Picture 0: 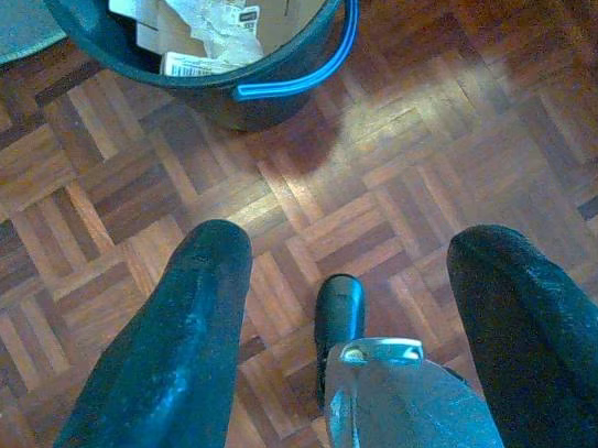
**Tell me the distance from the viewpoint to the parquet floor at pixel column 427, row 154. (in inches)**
About 25.5 inches.

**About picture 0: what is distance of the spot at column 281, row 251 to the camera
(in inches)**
About 26.1 inches.

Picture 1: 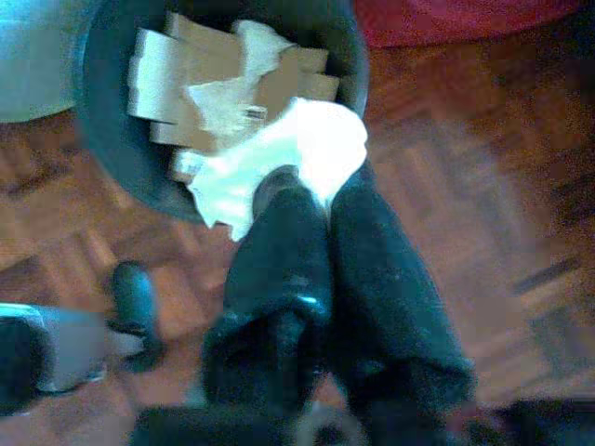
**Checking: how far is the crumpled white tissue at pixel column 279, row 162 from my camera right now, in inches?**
About 3.5 inches.

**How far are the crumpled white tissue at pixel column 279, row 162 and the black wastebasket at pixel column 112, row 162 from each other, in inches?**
About 13.6 inches.

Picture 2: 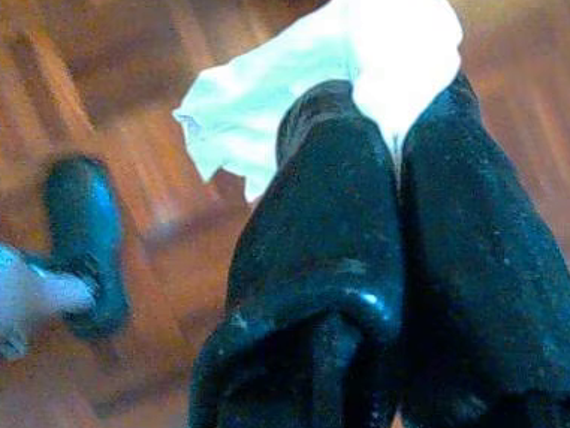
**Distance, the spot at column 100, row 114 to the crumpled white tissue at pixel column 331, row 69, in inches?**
About 23.7 inches.

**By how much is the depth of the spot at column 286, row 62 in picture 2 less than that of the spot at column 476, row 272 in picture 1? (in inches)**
21.5 inches.

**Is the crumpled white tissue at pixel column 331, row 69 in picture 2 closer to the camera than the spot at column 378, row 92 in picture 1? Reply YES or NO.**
YES.

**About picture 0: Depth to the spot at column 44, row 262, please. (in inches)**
About 27.3 inches.

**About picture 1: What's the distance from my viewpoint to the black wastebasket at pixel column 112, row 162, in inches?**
About 14.9 inches.

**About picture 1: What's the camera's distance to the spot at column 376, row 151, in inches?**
About 25.0 inches.

